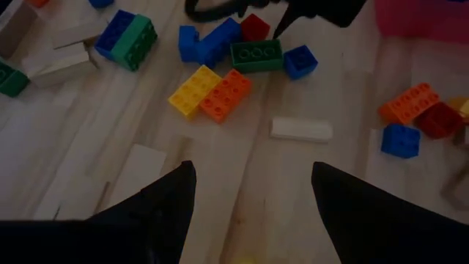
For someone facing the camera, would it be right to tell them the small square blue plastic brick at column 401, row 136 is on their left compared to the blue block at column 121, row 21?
yes
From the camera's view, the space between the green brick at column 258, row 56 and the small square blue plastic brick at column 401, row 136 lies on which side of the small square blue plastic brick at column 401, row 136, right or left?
left
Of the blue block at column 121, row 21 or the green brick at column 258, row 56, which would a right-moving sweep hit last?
the green brick
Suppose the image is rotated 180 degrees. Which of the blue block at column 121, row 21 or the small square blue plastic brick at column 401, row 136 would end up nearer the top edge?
the small square blue plastic brick
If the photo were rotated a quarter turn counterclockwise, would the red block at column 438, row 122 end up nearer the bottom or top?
top
